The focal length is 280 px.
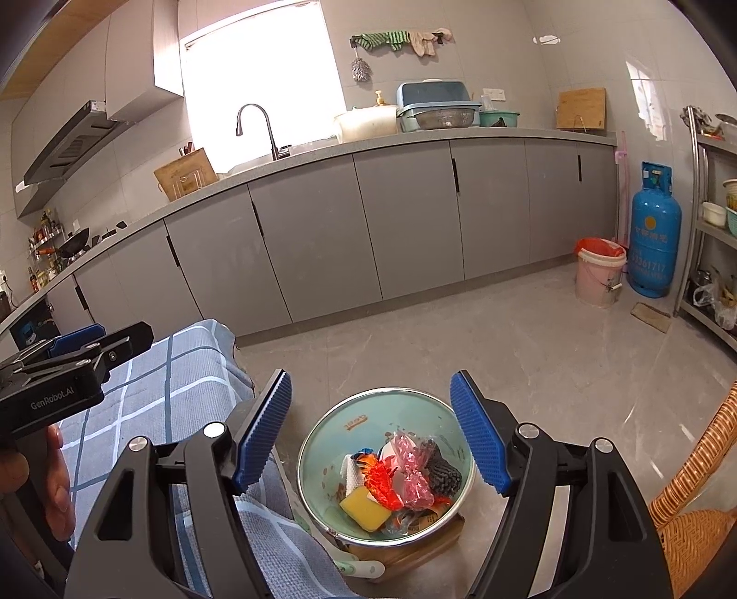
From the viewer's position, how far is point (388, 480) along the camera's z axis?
0.290 meters

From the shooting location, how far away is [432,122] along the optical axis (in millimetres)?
1023

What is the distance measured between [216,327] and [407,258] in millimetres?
848

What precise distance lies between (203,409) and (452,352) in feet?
2.902

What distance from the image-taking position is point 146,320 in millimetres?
1121

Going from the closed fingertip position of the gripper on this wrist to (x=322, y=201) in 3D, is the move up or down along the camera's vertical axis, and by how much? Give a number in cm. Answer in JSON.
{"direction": "up", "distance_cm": 42.9}

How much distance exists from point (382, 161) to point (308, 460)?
1.019 metres

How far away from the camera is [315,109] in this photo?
1.308 meters

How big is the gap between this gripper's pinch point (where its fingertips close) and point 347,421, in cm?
29.2

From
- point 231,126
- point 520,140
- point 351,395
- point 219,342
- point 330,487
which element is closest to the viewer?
point 330,487

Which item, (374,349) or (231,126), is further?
(231,126)

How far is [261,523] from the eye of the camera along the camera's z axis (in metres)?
0.168

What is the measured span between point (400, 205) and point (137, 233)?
1.184m

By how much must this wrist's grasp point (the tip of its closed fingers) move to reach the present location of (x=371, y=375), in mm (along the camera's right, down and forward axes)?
(5, 222, 862)

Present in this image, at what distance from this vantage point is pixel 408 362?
101.0cm

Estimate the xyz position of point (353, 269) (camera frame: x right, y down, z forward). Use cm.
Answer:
(-6.5, -14.1, 119.2)

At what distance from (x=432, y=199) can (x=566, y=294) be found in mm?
788

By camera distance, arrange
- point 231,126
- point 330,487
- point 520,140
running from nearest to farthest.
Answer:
point 330,487 < point 520,140 < point 231,126

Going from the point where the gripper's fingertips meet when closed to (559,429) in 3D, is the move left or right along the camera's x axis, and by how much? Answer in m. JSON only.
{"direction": "right", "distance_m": 0.531}

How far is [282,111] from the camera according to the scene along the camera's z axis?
1.281 m

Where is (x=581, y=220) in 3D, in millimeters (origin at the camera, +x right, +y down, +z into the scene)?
(1205, -468, 1235)

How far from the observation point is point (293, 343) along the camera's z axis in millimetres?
1260

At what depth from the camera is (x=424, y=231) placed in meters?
1.159

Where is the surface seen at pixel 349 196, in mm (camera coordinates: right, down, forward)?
(-76, -412, 1048)

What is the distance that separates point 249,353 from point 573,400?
1335 mm

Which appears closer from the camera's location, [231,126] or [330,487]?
[330,487]
